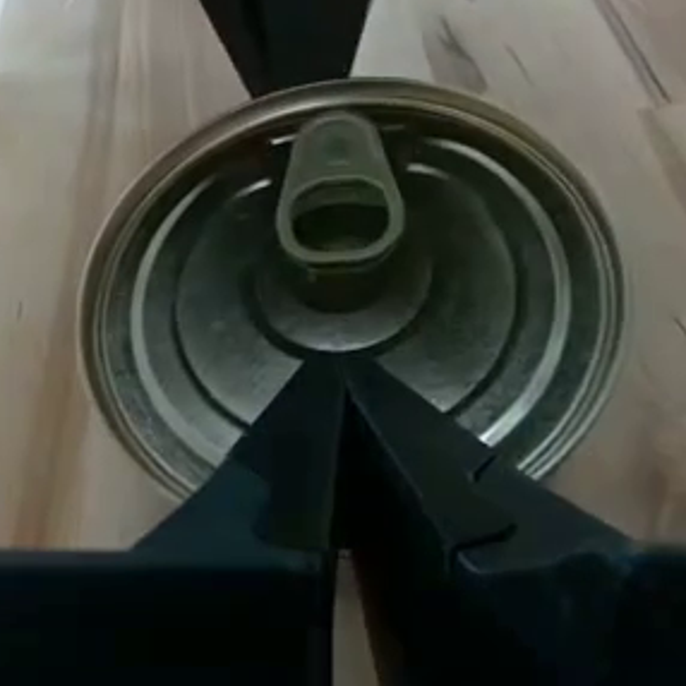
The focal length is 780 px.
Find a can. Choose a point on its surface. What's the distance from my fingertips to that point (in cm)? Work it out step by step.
Where the fingertips would meet: at (345, 397), depth ≈ 11.0 cm
Can: at (490, 325), depth ≈ 11.9 cm
Ahead = object depth − fingertip depth = 11.9 − 11.0 = 0.9 cm
Right of the fingertips ≈ 2.3 cm
Down from the fingertips ≈ -0.9 cm
Total distance = √(ahead² + right² + down²) = √(0.9² + 2.3² + (-0.9)²) = 2.6 cm
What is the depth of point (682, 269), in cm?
16.0
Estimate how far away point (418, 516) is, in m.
0.066
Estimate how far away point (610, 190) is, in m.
0.175
